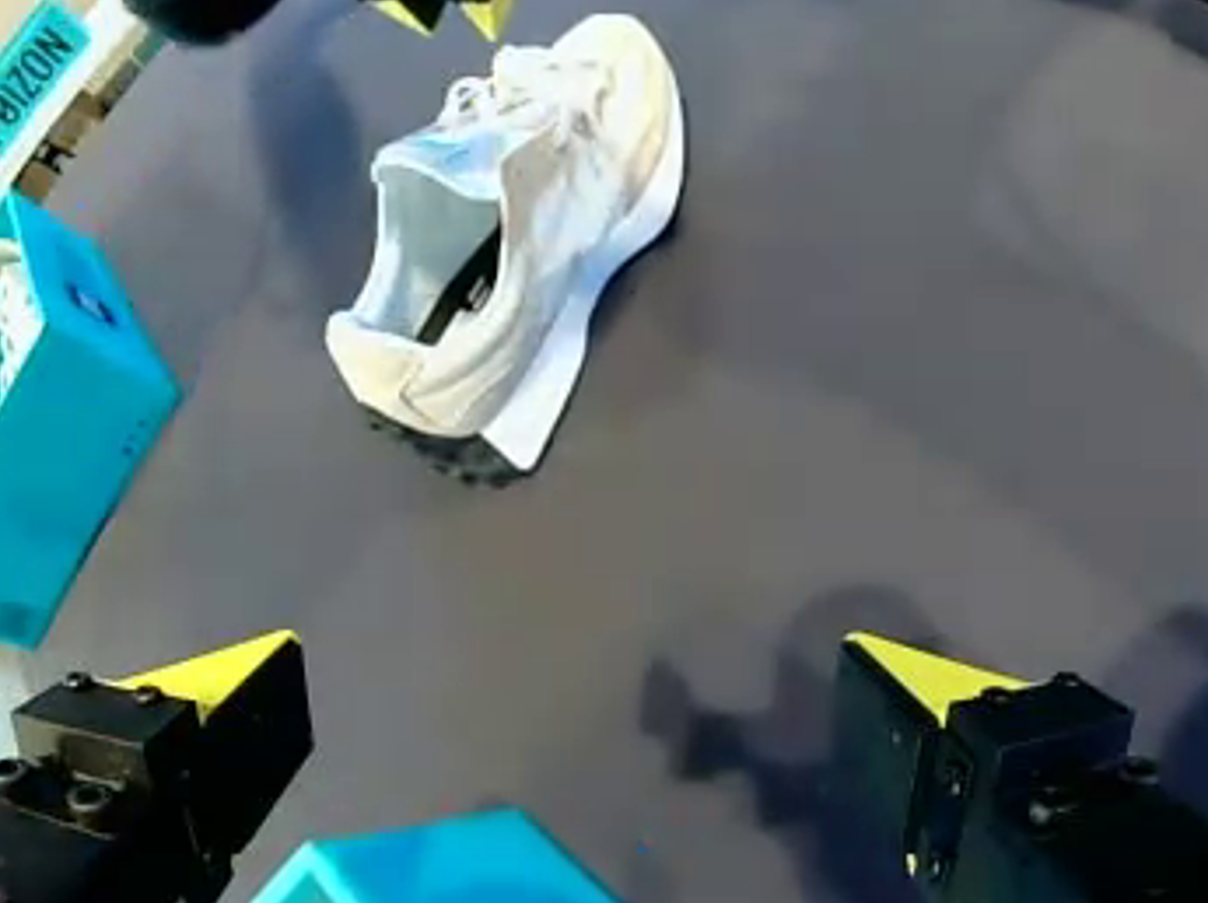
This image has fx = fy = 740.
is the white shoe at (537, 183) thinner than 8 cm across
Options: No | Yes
No
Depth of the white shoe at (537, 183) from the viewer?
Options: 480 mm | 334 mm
334 mm
